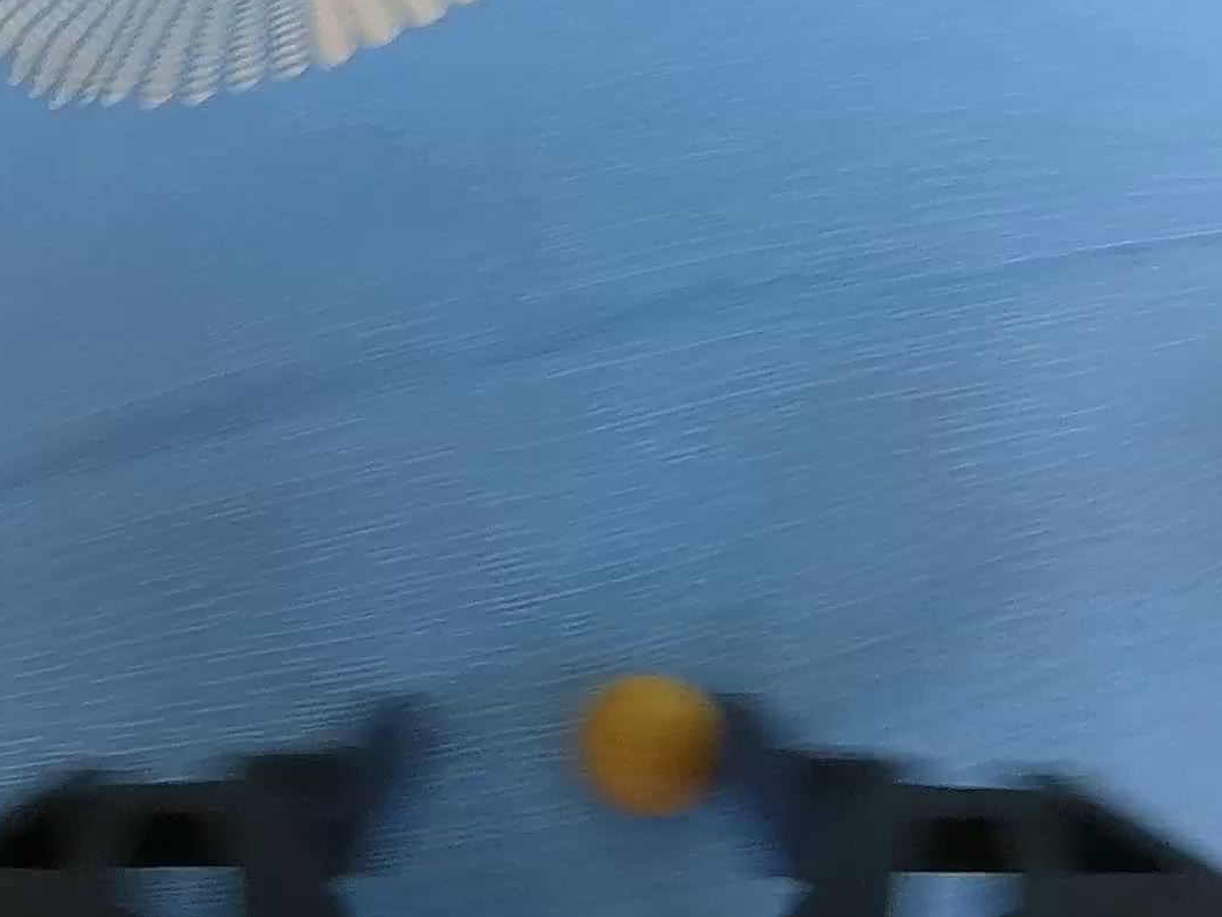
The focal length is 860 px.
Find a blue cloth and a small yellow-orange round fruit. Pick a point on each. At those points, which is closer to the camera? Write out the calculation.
Blue cloth: pixel (597, 426), depth ≈ 17.8 cm
Small yellow-orange round fruit: pixel (646, 747), depth ≈ 14.7 cm
Compare the depths: 14.7 < 17.8
Answer: small yellow-orange round fruit
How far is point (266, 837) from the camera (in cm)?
7.7
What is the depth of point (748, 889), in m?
0.15
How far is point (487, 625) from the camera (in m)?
0.17
